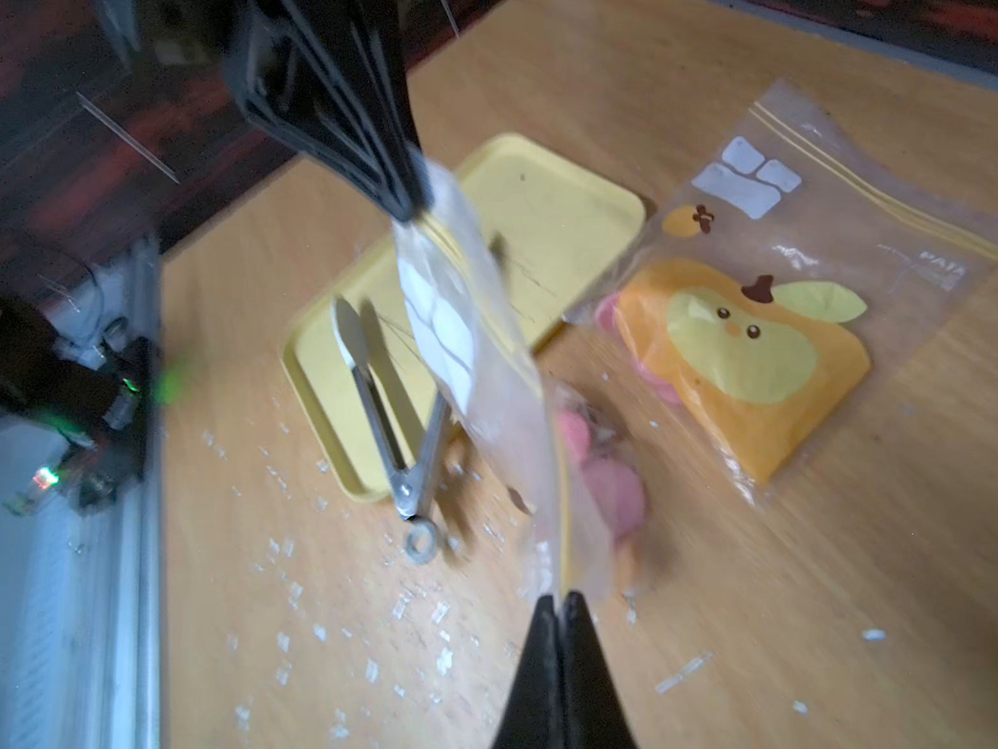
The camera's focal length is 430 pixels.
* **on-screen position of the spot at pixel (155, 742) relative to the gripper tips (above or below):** below
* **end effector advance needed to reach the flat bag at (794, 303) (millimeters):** 180
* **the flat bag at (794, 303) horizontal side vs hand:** right
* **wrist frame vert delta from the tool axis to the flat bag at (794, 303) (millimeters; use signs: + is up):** 9
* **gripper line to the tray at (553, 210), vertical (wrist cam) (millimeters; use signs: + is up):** 35
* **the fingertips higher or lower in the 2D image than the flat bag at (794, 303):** lower
